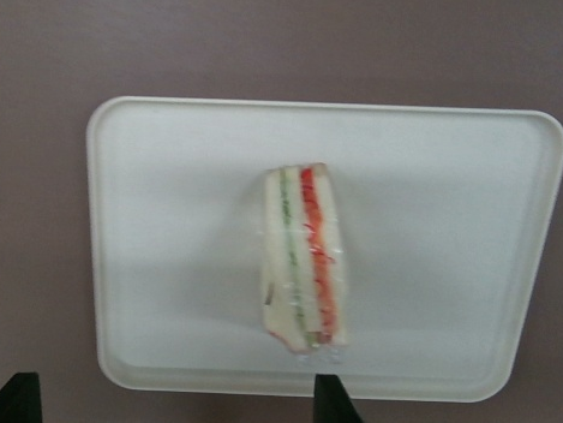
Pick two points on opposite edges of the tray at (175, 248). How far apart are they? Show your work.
True span ≈ 38.8 cm
Edge pixels: (91, 242), (540, 258)
Span in pixels = √((540 − 91)² + (258 − 242)²) = 449 px
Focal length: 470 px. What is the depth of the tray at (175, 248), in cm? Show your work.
Distance = focal length × true span / span in pixels = 470 × 38.8 / 449 = 40.6 cm
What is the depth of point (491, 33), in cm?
34.8
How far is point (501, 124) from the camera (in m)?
0.366
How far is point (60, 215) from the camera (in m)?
0.402
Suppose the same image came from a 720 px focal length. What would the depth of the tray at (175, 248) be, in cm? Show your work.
Distance = focal length × true span / span in pixels = 720 × 38.8 / 449 = 62.2 cm
